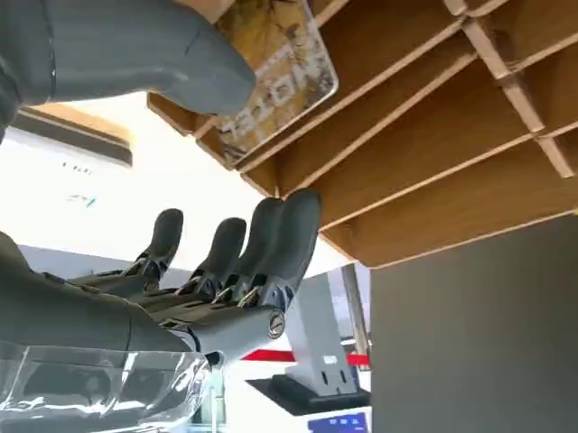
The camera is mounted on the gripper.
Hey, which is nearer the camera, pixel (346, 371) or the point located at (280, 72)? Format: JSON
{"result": "point located at (280, 72)"}
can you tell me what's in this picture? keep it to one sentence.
a dark grey robot hand is reaching near a brown wooden shelf-like unit with thin dividers, with a patterned card with lettering on it and a bright white surface behind.
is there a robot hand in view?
yes, there is
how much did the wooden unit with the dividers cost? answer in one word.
unknown
